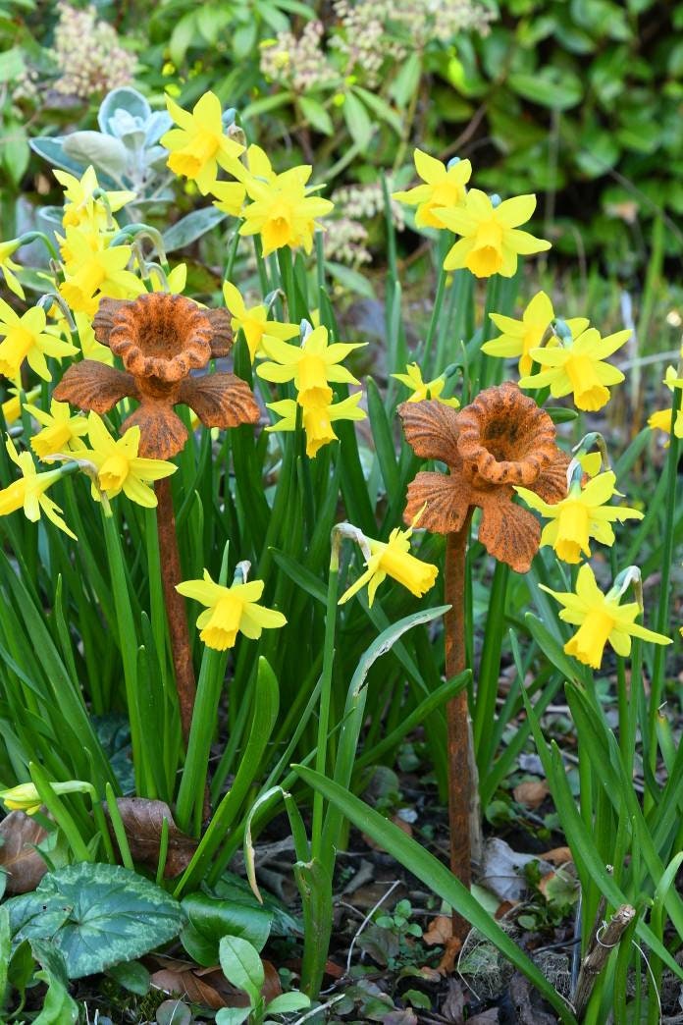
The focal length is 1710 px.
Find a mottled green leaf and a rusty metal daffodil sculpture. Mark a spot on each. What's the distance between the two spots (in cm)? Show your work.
Mottled green leaf: at (96, 916), depth ~ 103.2 cm
Rusty metal daffodil sculpture: at (504, 527), depth ~ 98.0 cm
Gap across the image ~ 33.8 cm
Depth gap = 103.2 - 98.0 = 5.2 cm
Straight-line distance = sqrt(gap across the image**2 + depth gap**2) = sqrt(33.8**2 + 5.2**2) = 34.2 cm
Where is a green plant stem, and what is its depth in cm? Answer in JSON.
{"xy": [324, 695], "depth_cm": 100.0}
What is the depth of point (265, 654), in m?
1.135
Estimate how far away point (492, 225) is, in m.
1.041
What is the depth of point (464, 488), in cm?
99.7
